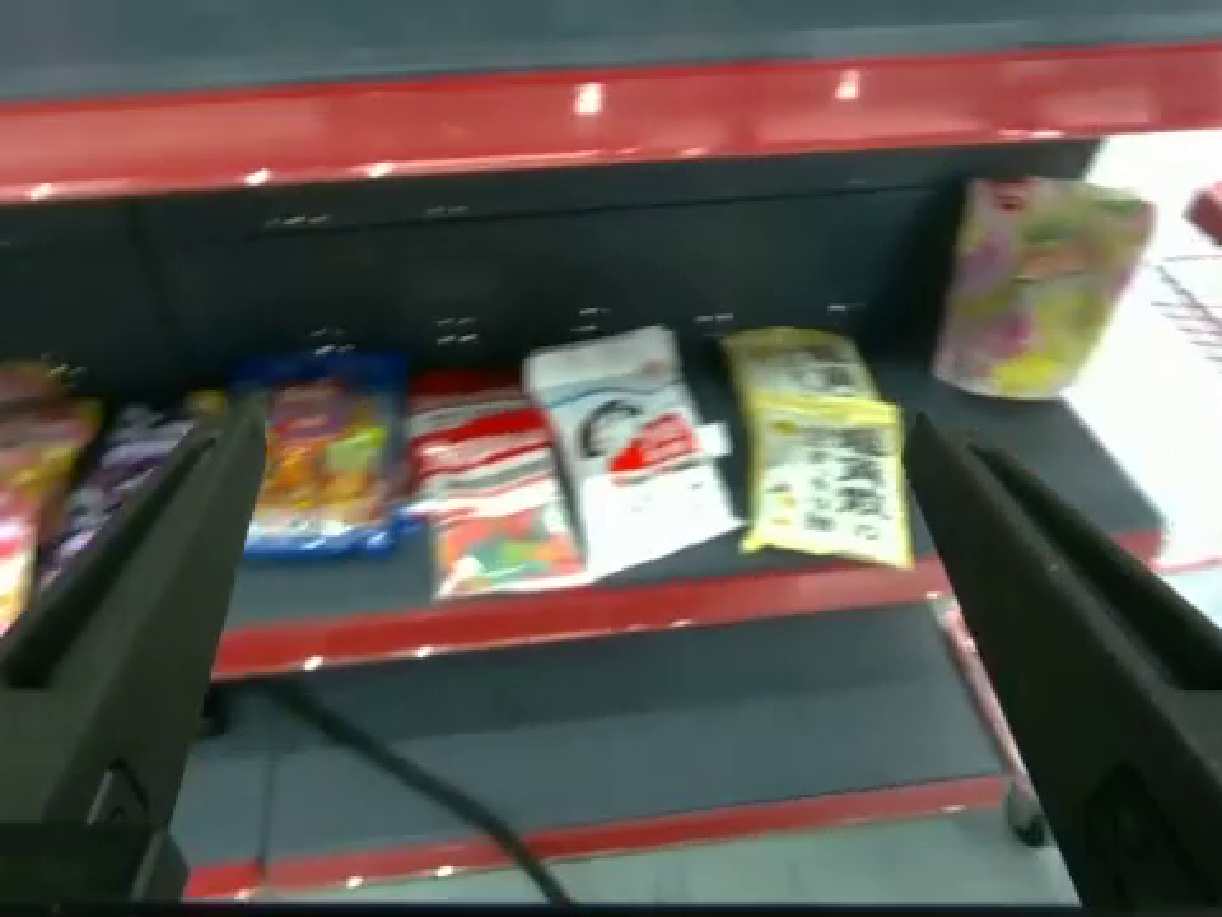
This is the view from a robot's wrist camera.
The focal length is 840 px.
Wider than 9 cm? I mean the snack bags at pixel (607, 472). Yes
